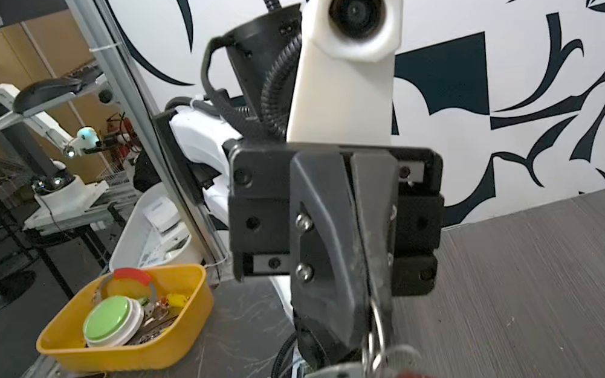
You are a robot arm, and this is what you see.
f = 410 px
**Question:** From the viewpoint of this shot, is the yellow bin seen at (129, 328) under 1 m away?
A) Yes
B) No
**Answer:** A) Yes

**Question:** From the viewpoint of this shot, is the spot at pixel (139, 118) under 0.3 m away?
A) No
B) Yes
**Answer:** A) No

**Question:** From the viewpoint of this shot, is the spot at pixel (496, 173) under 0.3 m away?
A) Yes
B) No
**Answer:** B) No

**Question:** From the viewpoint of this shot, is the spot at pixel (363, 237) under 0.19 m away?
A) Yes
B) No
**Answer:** A) Yes

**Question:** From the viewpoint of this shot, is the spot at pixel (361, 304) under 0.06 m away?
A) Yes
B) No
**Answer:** B) No

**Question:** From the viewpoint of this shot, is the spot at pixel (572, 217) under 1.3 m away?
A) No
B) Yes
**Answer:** B) Yes

